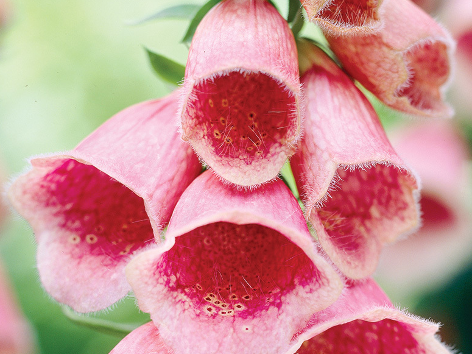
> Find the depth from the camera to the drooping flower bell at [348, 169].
I'd say 23.0 cm.
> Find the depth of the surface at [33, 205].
I'd say 22.4 cm.
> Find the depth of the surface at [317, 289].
I'd say 20.4 cm.
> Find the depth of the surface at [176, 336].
I'd say 20.2 cm.
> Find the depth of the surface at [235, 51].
I'd say 20.7 cm.
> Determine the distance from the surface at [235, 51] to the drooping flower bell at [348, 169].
I get 3.7 cm.
